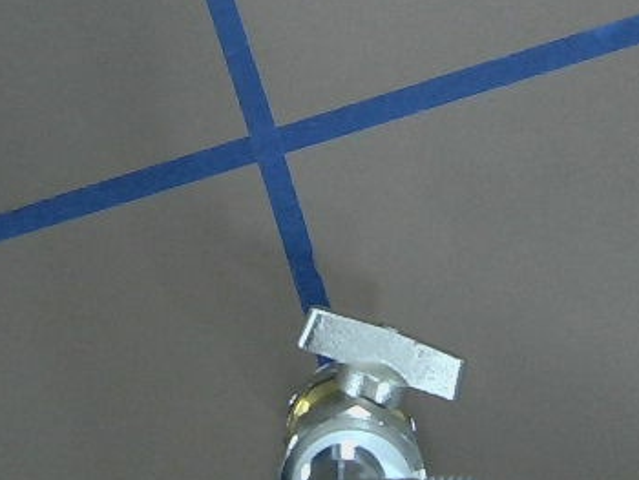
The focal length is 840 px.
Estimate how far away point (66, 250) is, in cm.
31.3
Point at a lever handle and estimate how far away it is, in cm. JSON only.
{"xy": [382, 354], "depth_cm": 25.1}
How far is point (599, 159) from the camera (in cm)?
29.9
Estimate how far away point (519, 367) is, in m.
0.299
